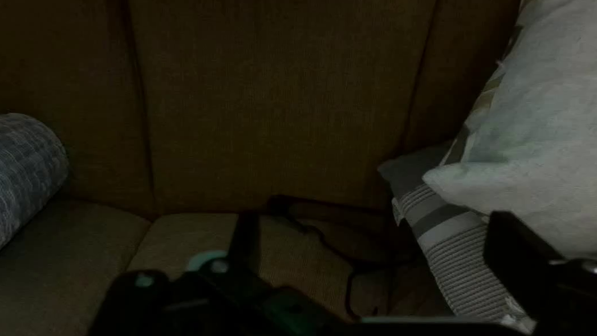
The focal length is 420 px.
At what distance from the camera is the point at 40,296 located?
742 millimetres

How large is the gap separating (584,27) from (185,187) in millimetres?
737

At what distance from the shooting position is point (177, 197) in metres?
0.92

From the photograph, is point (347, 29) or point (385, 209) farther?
point (385, 209)

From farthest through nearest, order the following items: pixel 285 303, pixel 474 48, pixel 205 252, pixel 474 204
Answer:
pixel 205 252, pixel 474 48, pixel 474 204, pixel 285 303

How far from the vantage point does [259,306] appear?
9.0 centimetres

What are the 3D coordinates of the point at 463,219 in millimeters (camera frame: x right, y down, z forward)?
(274, 86, 698)

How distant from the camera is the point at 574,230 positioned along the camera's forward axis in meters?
0.48

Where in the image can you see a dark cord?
[361,265]

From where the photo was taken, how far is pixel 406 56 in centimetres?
71.8

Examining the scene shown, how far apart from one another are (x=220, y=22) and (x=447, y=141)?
1.510 ft

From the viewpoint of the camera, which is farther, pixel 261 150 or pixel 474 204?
pixel 261 150

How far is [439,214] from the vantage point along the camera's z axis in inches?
28.15

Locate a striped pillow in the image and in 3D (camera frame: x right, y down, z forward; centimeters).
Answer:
(463, 261), at (26.3, 15.0, 66.9)

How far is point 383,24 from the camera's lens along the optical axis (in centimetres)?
70.1

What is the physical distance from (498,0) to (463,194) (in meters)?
0.35

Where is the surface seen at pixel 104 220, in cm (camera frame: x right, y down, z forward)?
(-42.3, 11.4, 89.9)

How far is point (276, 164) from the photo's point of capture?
2.752 ft

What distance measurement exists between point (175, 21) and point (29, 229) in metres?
0.53
